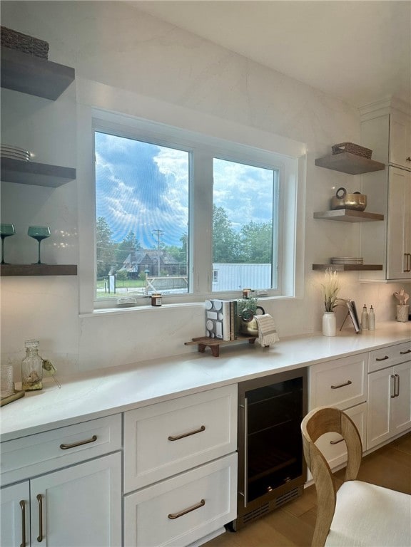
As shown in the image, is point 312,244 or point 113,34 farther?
point 312,244

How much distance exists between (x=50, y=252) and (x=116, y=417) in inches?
33.5

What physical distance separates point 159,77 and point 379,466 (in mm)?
2904

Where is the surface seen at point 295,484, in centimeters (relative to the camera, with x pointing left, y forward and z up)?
(-52, 207, -123)

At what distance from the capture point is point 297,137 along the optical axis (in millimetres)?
2732

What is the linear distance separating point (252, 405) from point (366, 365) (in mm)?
1040

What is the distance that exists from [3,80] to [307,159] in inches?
83.8

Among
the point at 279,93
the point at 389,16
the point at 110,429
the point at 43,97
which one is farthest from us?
the point at 279,93

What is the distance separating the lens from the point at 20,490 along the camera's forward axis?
121 centimetres

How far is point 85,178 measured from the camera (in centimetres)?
188

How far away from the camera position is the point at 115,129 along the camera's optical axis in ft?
6.82

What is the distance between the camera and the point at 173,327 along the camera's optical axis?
2.18 meters

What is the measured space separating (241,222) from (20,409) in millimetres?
1912

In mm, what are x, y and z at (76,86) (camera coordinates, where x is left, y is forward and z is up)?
(645, 1784, 938)

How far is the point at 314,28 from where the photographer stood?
210 centimetres

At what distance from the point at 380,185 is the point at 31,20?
9.20 feet

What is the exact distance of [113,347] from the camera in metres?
1.94

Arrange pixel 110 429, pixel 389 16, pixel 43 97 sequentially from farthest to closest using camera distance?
1. pixel 389 16
2. pixel 43 97
3. pixel 110 429

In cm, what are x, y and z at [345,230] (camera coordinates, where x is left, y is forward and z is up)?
(-125, 319, 39)

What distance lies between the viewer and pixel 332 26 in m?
2.09

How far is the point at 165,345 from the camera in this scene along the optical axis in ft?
7.05

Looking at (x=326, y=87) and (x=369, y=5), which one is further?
(x=326, y=87)

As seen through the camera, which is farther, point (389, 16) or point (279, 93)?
point (279, 93)
